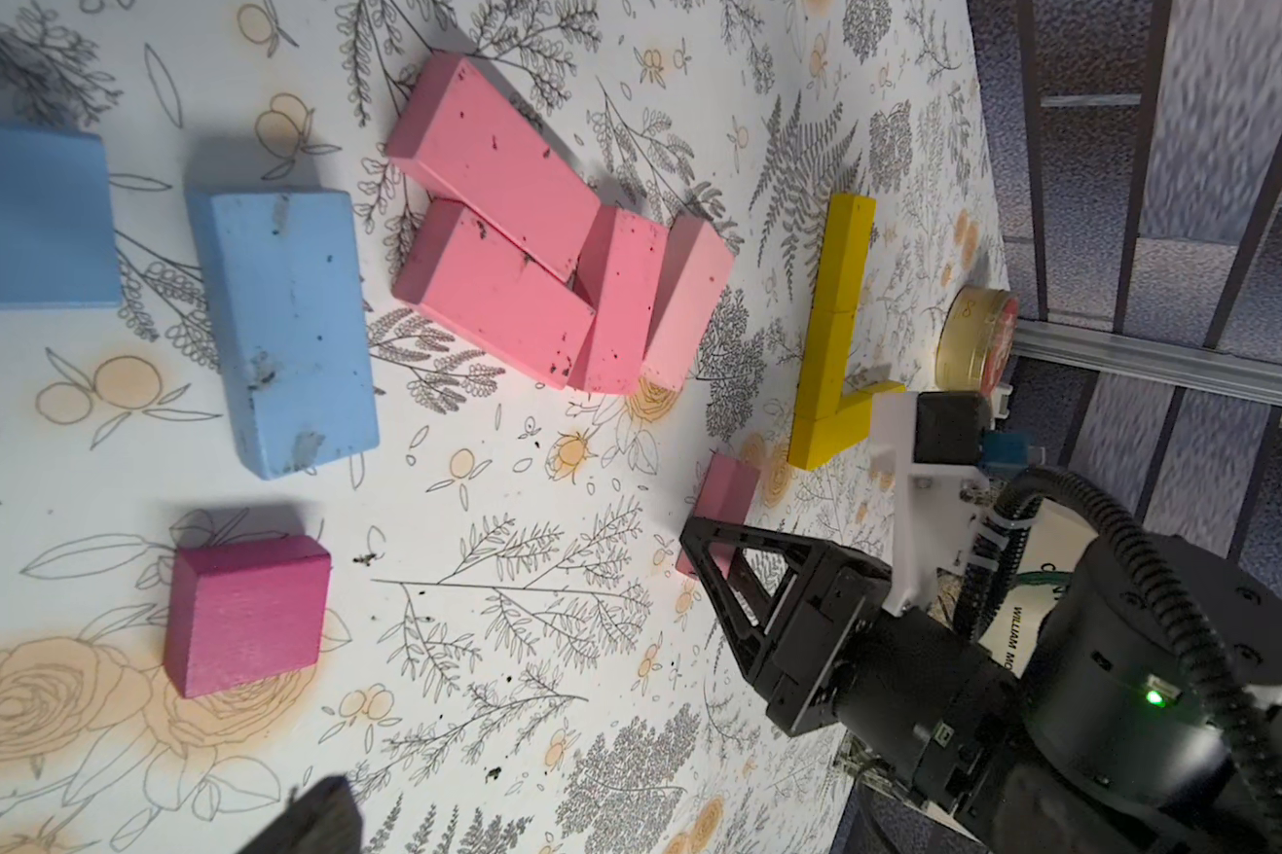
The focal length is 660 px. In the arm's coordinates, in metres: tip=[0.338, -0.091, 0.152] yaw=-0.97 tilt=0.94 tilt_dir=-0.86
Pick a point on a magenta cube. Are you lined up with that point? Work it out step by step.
Magenta cube: at (247, 615)
Where the gripper would land, going straight down: (257, 523)
Gap right in the picture ≈ -0.011 m
Gap up in the picture ≈ -0.013 m
Picture right, in the arm's axes = (cos(yaw), sin(yaw)) = (cos(-0.97), sin(-0.97)) = (0.565, -0.825)
Picture up, in the arm's axes = (-sin(yaw), cos(yaw)) = (0.825, 0.565)
Move = gap right * picture right + gap up * picture up = -0.011 * (0.565, -0.825) + (-0.013) * (0.825, 0.565) = (-0.017, 0.002) m
Goal = tip + move = (0.338, -0.091) + (-0.017, 0.002) = (0.321, -0.089) m
Length of the move = sqrt((-0.017)^2 + 0.002^2) = 0.017 m
Lined up (within 0.02 m)? 0.017 < 0.02, so yes
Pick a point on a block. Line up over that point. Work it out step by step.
Block: at (728, 485)
Where the gripper would land, going straight down: (257, 523)
Gap right in the picture ≈ 0.202 m
Gap up in the picture ≈ -0.066 m (measured in the arm's xy plane; from this camera angle, the point appears above the landing spot)
Picture right, in the arm's axes = (cos(yaw), sin(yaw)) = (cos(-0.97), sin(-0.97)) = (0.565, -0.825)
Picture up, in the arm's axes = (-sin(yaw), cos(yaw)) = (0.825, 0.565)
Move = gap right * picture right + gap up * picture up = 0.202 * (0.565, -0.825) + (-0.066) * (0.825, 0.565) = (0.060, -0.204) m
Goal = tip + move = (0.338, -0.091) + (0.060, -0.204) = (0.398, -0.295) m
Length of the move = sqrt(0.060^2 + (-0.204)^2) = 0.213 m
Lined up before moving (within 0.02 m)? 0.213 >= 0.02, so no
